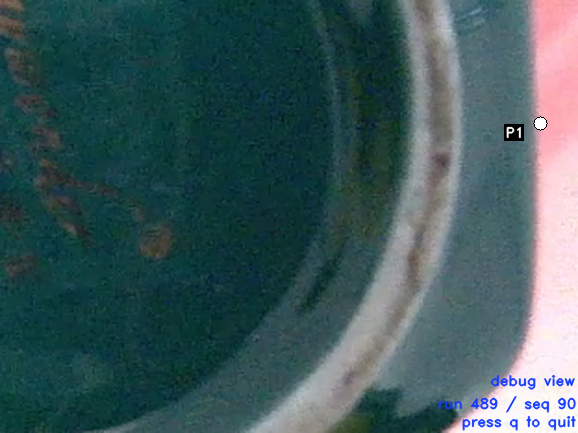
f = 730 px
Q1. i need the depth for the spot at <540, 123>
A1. 15.5cm

